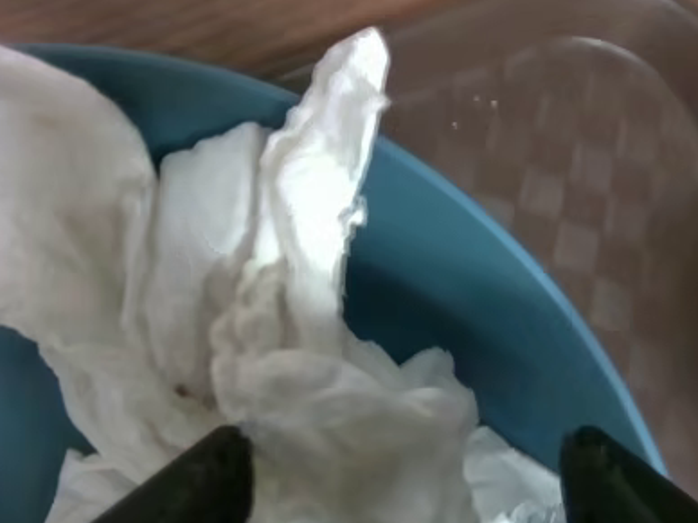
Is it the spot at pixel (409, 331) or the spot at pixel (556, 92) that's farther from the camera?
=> the spot at pixel (556, 92)
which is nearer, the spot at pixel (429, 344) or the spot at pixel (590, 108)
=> the spot at pixel (429, 344)
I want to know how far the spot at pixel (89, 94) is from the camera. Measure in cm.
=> ~9.4 cm
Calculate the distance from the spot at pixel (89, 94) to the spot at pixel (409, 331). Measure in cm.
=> ~6.9 cm
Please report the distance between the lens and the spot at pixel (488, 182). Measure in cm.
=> ~15.4 cm
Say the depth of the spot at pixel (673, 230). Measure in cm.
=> ~15.5 cm
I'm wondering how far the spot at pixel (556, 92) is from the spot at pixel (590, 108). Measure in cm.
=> ~1.1 cm
